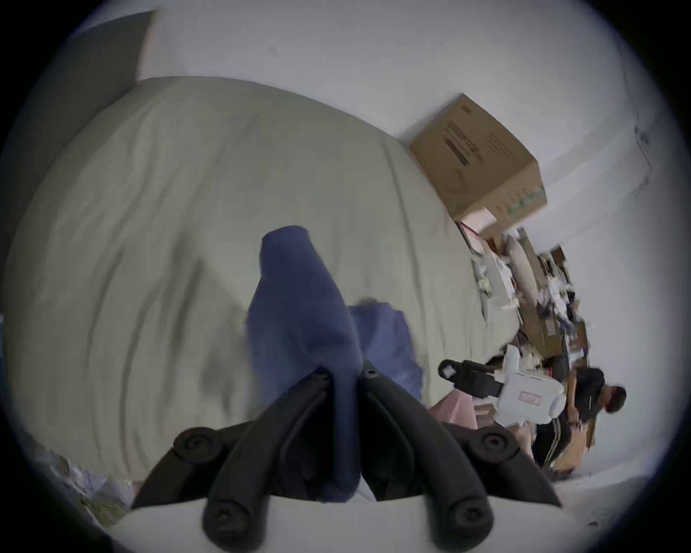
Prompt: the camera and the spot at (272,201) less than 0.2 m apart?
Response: No

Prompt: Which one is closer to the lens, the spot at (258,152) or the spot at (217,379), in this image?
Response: The spot at (217,379)

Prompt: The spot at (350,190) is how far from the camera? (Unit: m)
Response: 0.477 m

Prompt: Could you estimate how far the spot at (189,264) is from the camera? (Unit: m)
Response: 0.223 m

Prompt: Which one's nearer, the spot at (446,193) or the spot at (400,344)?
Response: The spot at (400,344)

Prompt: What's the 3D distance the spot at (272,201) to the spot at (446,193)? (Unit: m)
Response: 0.841 m

